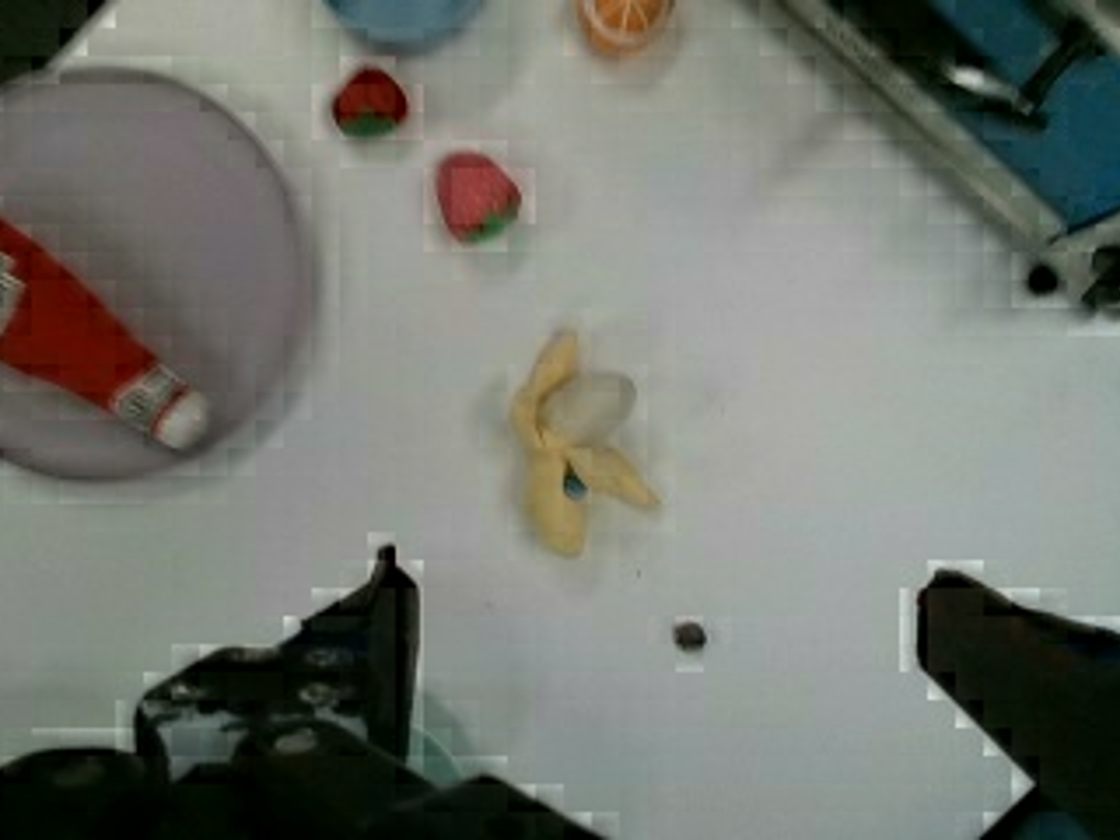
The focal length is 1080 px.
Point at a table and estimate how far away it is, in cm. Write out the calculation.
Pixel: (778, 400)
Endpoints: (437, 54), (437, 740)
Span in the image = 740 - 54 = 686 px
True span ≈ 39.0 cm
Depth = focal length × true span / span in the image = 1080 × 39.0 / 686 = 61.4 cm
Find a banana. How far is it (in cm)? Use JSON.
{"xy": [572, 442], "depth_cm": 58.2}
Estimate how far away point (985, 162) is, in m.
0.600
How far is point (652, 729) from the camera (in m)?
0.622
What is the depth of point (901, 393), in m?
0.628
